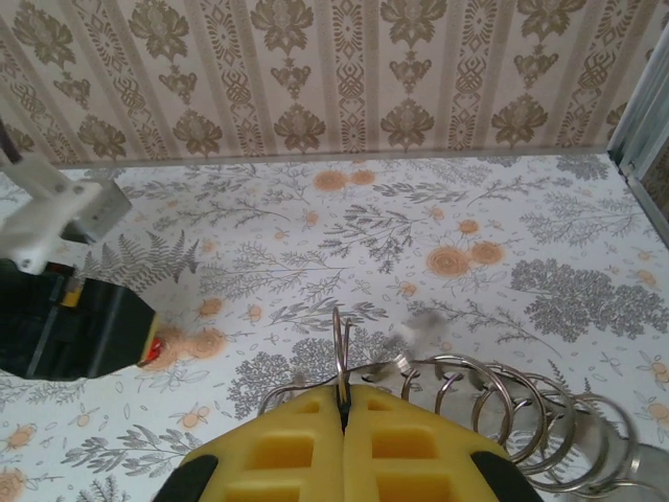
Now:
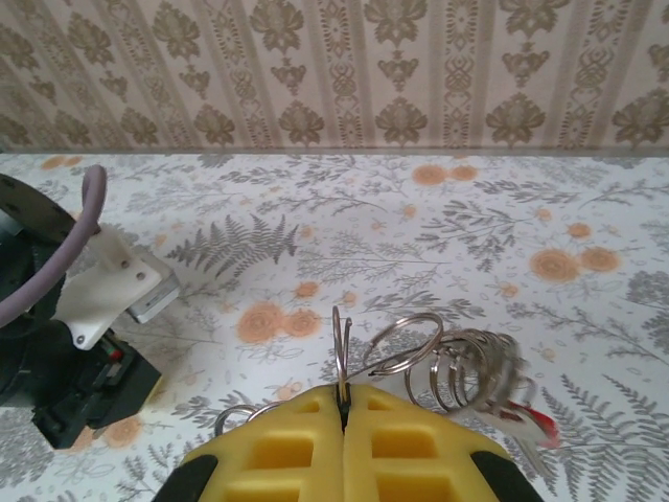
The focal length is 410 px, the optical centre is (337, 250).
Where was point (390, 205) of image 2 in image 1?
[292, 213]
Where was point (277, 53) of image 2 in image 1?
[165, 61]
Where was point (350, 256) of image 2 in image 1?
[254, 268]
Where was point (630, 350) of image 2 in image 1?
[515, 335]
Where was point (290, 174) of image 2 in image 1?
[188, 186]
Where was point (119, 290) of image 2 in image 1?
moved
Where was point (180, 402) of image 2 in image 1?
[71, 447]
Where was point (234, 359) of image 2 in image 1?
[133, 390]
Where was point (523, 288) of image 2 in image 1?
[421, 286]
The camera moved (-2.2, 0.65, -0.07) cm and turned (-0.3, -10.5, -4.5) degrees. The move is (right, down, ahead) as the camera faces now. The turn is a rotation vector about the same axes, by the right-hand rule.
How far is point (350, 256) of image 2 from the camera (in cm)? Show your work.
Same point in image 1: (254, 268)
Lens distortion: small
Without the rotation = (254, 268) rotated by (0.3, 10.5, 4.5) degrees = (329, 262)
Disparity in x = 329 - 350 = -21 px
Pixels from centre = 329 - 337 = -8 px
Depth = (focal length * move right - pixels from centre * move ahead) / disparity = (410 * (-2.2) - (-8) * (-0.07)) / (-21) = (-902 - 0.56) / (-21) = -902.56 / (-21) = 43.0 cm
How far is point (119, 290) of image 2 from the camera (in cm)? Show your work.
Same point in image 1: it moved, so can't triangulate
Estimated depth ≈ 27.6 cm
